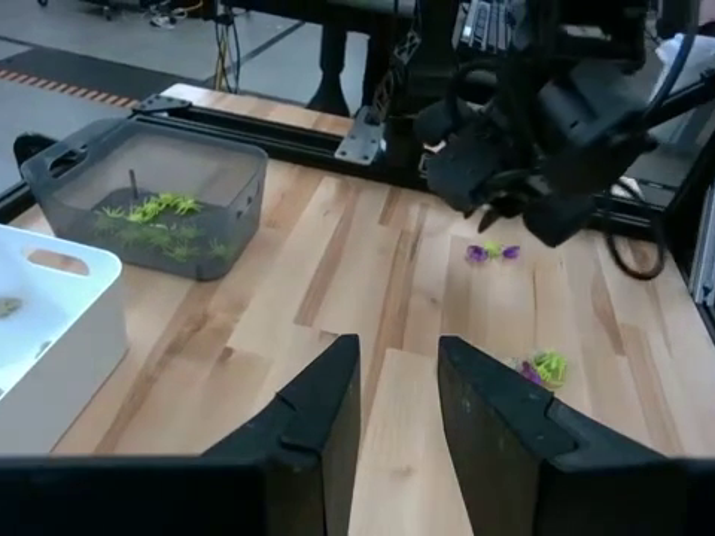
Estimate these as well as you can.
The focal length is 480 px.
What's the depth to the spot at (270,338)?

41.4 cm

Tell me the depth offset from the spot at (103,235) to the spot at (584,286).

7.2 cm

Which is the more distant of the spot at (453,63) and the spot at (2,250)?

the spot at (453,63)

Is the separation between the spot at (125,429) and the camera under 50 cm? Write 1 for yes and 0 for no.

1

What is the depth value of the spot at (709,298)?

52.4 cm

